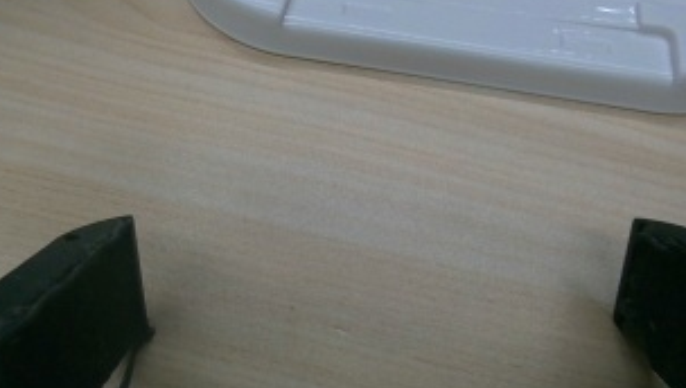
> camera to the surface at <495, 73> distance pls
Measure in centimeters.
About 12 cm.
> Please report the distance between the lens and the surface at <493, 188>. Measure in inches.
That's 4 in.
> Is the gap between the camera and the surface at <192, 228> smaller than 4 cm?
No
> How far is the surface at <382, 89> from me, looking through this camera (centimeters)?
I'd estimate 12 cm.
